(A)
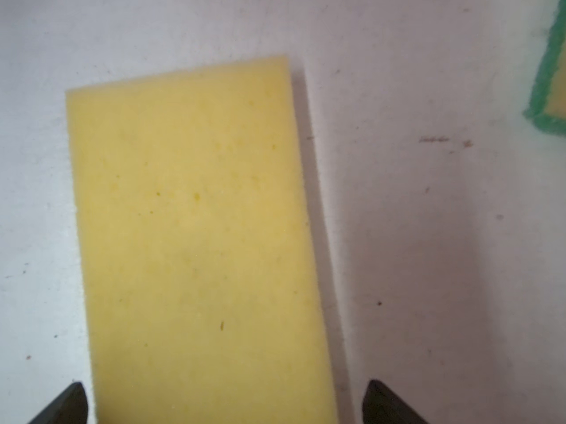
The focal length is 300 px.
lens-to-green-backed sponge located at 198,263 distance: 8.5 centimetres
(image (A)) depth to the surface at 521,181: 12.3 centimetres
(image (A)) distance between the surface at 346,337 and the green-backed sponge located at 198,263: 5.9 centimetres
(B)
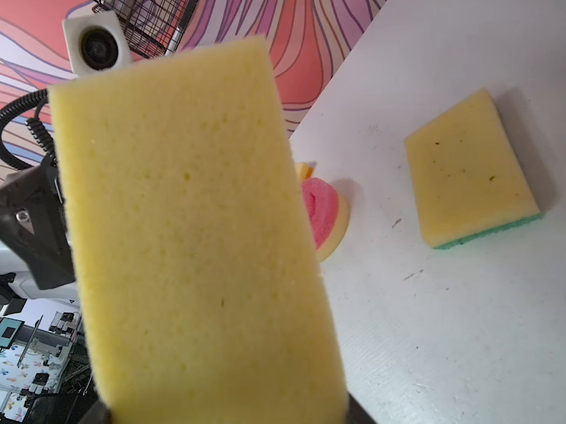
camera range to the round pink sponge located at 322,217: 36.8 centimetres
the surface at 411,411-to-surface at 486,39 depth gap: 11.0 centimetres
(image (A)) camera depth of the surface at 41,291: 9.3 centimetres
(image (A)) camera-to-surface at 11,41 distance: 10.1 centimetres
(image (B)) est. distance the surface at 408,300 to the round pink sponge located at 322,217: 12.5 centimetres
